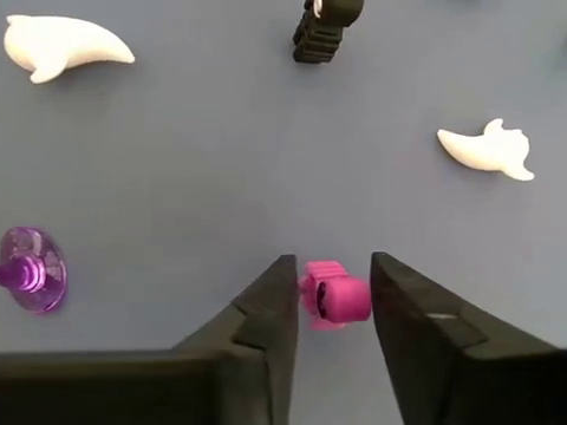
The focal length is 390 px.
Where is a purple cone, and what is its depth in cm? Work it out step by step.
Position in the image: (28, 270)
Opposite edges: (1, 239), (63, 298)
Size in the image = sqrt((63 - 1)^2 + (298 - 239)^2) = 86 px
True size: about 2.3 cm
Depth = focal length * true size / size in the image = 390 * 2.3 / 86 = 10.4 cm
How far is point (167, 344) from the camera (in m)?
0.112
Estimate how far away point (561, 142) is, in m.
0.156
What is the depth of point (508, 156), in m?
0.137
